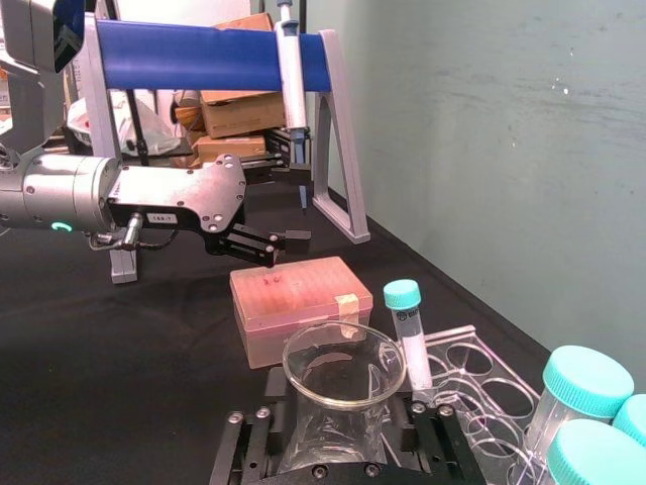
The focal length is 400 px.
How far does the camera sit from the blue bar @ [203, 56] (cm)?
43.3 centimeters.

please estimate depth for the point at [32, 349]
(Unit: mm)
352 millimeters.

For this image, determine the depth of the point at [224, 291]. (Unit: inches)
17.5 inches.

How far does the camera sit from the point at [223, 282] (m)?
0.458 meters.

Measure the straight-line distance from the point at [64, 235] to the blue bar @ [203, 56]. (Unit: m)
0.322 meters.

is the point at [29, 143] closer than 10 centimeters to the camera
No.

